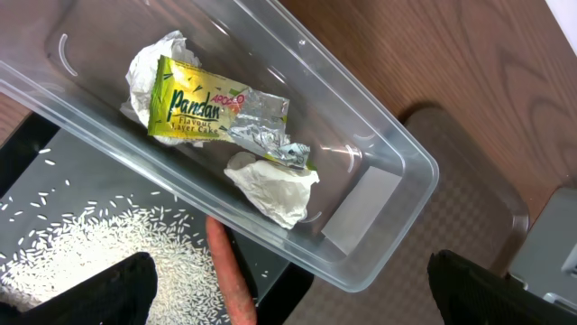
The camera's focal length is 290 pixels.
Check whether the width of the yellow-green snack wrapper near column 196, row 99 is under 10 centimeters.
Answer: Yes.
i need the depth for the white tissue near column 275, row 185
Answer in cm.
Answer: Around 26.3 centimeters.
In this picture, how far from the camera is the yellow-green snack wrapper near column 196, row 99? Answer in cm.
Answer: Around 22.4 centimeters.
